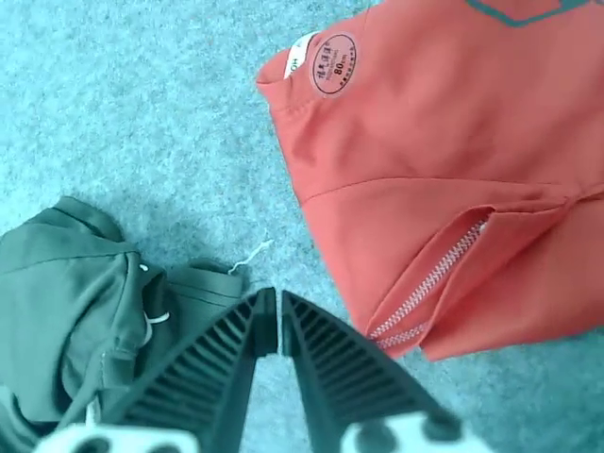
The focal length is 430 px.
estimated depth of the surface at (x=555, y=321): 20 cm
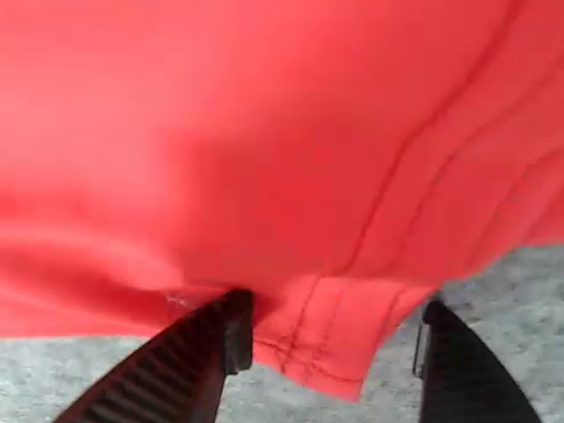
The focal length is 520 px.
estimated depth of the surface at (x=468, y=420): 9 cm
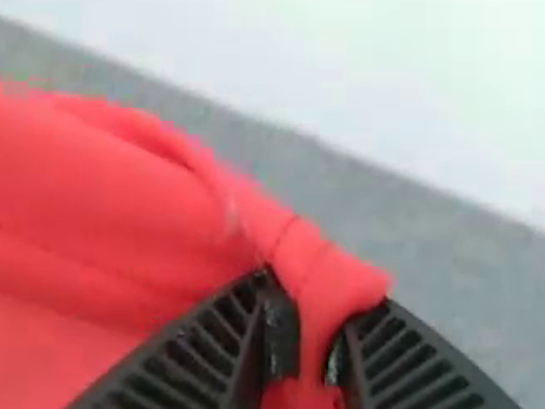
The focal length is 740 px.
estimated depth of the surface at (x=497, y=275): 58 cm
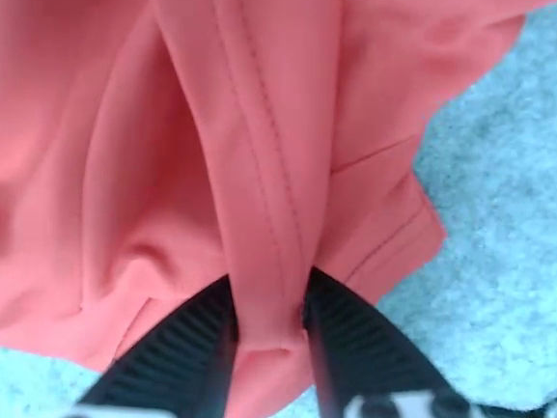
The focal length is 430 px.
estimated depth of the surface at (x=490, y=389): 18 cm
